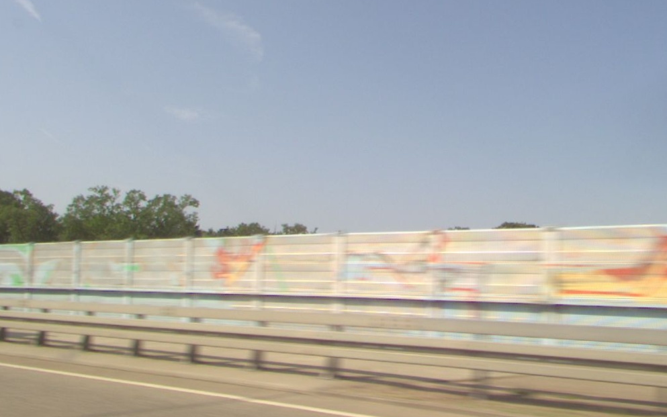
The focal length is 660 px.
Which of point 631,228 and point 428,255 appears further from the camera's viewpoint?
point 428,255

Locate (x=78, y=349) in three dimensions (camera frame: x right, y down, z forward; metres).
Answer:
(-4.29, 2.32, 11.50)

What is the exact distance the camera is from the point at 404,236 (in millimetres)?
11333

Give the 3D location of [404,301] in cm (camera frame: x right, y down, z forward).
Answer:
(122, 154, 1118)

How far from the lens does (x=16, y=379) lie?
9.12m

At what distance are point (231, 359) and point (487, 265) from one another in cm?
434

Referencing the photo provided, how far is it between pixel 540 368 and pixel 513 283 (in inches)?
145

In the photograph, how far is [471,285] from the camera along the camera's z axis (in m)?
10.5

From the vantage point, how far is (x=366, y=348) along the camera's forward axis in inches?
310

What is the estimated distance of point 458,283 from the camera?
34.9 feet

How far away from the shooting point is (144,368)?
9478mm

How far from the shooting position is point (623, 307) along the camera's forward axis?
8.89 metres

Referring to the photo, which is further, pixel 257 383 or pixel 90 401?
pixel 257 383

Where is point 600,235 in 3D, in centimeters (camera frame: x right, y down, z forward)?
(391, 38, 933)

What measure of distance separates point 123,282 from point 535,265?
992cm

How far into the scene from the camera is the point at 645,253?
891 centimetres

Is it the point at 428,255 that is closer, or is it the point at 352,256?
the point at 428,255

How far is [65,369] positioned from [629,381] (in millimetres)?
7698

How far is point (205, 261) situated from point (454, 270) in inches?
231

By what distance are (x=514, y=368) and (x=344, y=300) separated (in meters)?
5.56

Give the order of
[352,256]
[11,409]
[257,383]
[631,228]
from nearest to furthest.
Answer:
[11,409]
[257,383]
[631,228]
[352,256]

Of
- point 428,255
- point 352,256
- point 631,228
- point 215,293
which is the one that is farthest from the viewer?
point 215,293

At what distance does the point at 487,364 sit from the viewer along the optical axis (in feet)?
22.4
